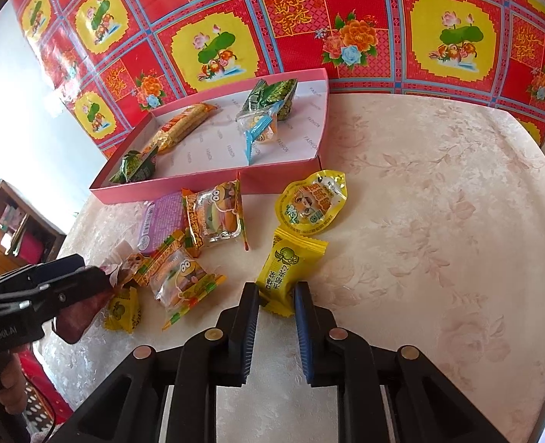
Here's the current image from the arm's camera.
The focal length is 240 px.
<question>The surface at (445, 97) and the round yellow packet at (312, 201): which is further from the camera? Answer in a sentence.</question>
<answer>Between the surface at (445, 97) and the round yellow packet at (312, 201), the greater distance from the camera belongs to the surface at (445, 97).</answer>
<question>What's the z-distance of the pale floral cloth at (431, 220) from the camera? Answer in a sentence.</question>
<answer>The distance from the camera to the pale floral cloth at (431, 220) is 12.9 cm.</answer>
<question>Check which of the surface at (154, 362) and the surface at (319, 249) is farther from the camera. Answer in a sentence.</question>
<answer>Comparing the surface at (319, 249) and the surface at (154, 362), the more distant object is the surface at (319, 249).</answer>
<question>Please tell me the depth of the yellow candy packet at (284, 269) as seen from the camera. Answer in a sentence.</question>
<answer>The distance between the lens and the yellow candy packet at (284, 269) is 11.5 cm.</answer>
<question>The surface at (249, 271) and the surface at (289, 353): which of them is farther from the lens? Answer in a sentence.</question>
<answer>Of the surface at (249, 271) and the surface at (289, 353), the more distant from the viewpoint is the surface at (249, 271).</answer>
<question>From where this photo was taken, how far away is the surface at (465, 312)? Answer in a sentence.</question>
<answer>As far as I can tell, the surface at (465, 312) is 9.1 cm from the camera.</answer>
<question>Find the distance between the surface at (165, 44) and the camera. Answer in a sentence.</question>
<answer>From the viewpoint of this photo, the surface at (165, 44) is 22.6 cm away.</answer>
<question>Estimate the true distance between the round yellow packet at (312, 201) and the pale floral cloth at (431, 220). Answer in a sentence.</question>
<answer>From the round yellow packet at (312, 201) to the pale floral cloth at (431, 220) it is 8.2 cm.</answer>
